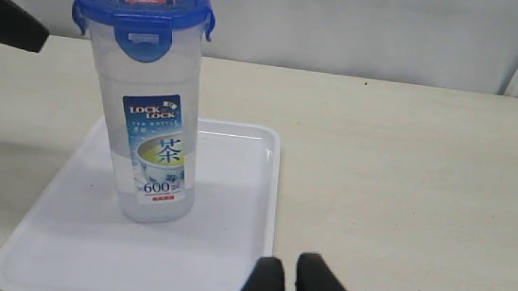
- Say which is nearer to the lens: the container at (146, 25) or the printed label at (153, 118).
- the container
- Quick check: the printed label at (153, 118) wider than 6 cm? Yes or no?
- no
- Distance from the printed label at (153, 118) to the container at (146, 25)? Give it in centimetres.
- about 6.9 cm
